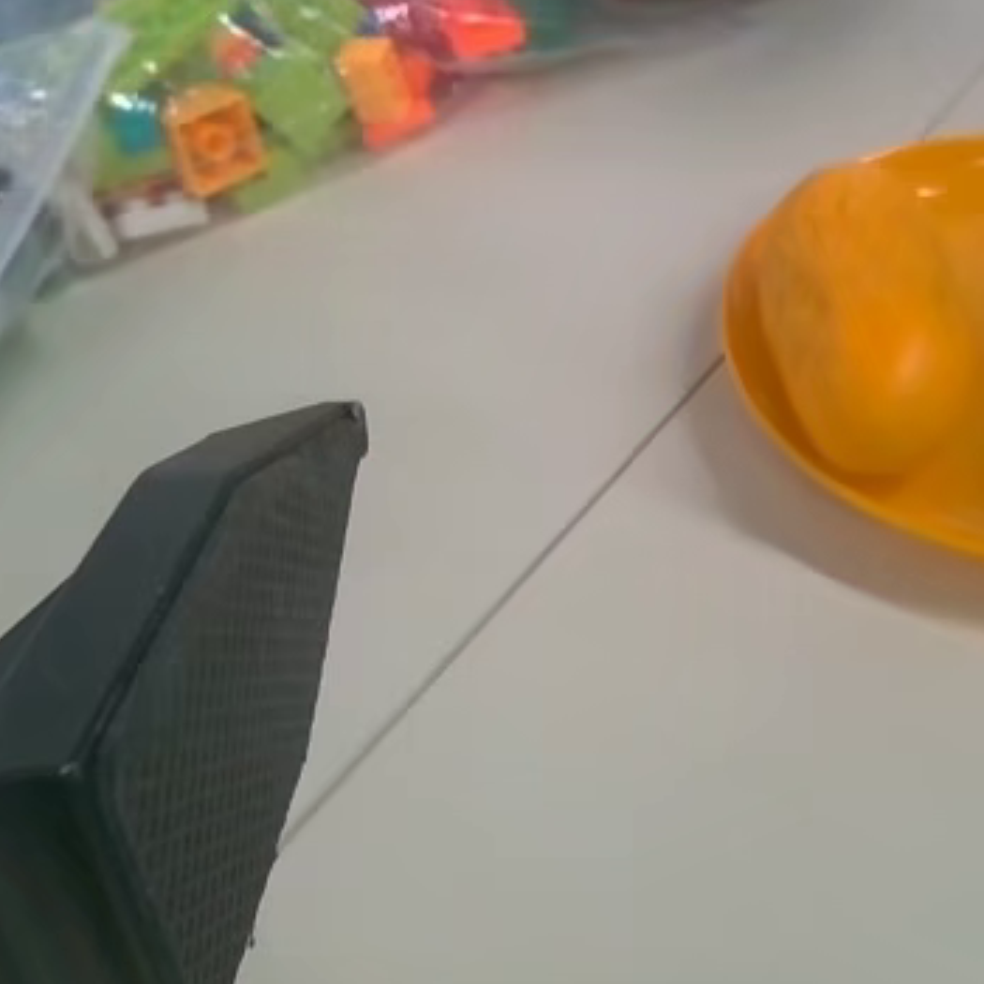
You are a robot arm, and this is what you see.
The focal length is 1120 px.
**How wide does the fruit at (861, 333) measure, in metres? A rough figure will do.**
0.05 metres.

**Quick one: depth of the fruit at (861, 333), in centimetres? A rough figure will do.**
29 centimetres.

